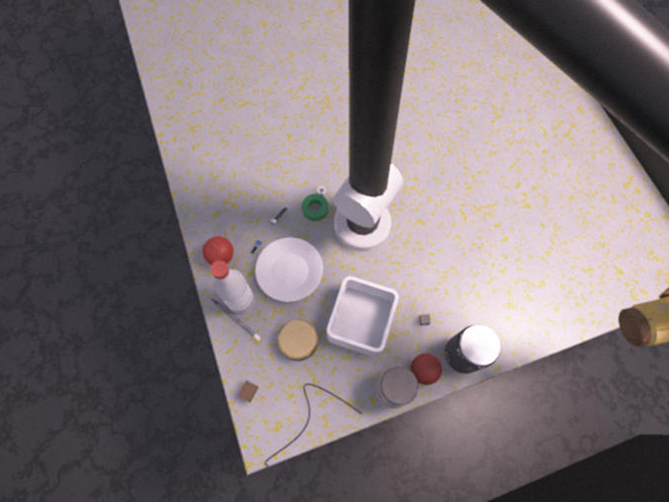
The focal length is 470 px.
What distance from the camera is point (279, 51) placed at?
1.291 m

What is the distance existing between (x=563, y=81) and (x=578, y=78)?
3.194ft

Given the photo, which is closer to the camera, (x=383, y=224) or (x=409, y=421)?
(x=383, y=224)

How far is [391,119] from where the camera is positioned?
0.687m

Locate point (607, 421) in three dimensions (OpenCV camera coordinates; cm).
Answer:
(92.3, 57.7, 156.6)

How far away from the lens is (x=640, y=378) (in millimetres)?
1617

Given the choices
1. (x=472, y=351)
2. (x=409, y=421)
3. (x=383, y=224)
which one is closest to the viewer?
(x=472, y=351)

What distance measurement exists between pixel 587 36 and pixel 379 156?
393 mm

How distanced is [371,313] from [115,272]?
1131 millimetres

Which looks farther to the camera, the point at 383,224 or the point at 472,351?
the point at 383,224

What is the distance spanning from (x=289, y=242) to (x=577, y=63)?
0.745 m

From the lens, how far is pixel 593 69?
1.368ft

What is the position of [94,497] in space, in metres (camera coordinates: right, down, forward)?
(-0.753, 0.772, 1.467)

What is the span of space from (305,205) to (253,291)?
0.769 ft

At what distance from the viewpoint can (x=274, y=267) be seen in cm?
106.5

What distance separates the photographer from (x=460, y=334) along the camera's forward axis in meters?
0.915

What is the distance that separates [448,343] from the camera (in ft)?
3.227

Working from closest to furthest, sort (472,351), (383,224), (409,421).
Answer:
1. (472,351)
2. (383,224)
3. (409,421)

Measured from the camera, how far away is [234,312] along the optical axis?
101.5 cm

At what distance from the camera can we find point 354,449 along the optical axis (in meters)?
1.525

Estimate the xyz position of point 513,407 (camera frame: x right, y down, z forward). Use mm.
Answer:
(606, 533, 1578)

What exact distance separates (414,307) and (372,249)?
163 millimetres
